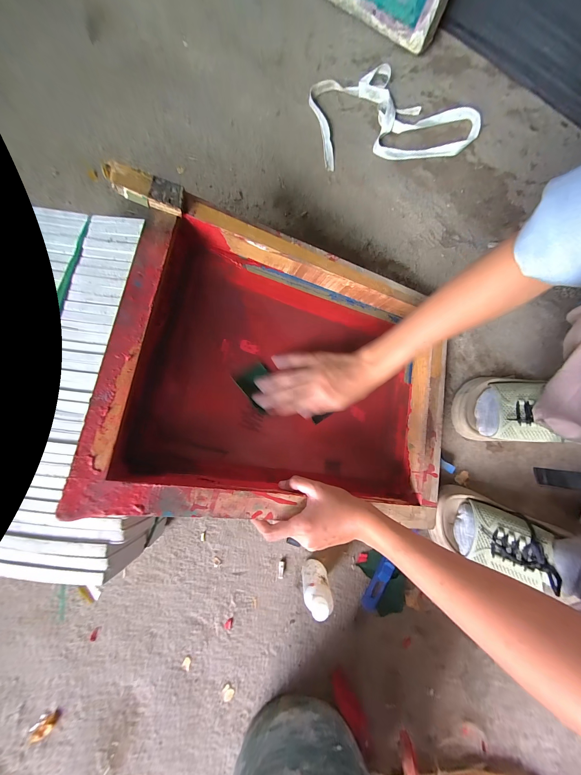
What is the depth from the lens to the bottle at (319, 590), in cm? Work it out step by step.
Edges: (309, 558), (323, 622)
Actual span across the view: about 8.7 cm
Apparent span = sqrt((323 - 309)^2 + (622 - 558)^2) = 66 px
Focal length: about 260 px
Distance = focal length * actual span / apparent span = 260 * 8.7 / 66 = 34.3 cm
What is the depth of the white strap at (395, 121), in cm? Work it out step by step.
Edges: (321, 136), (481, 116)
Actual span across the view: about 34.0 cm
Apparent span = sqrt((481 - 321)^2 + (136 - 116)^2) = 161 px
Distance = focal length * actual span / apparent span = 260 * 34.0 / 161 = 54.9 cm
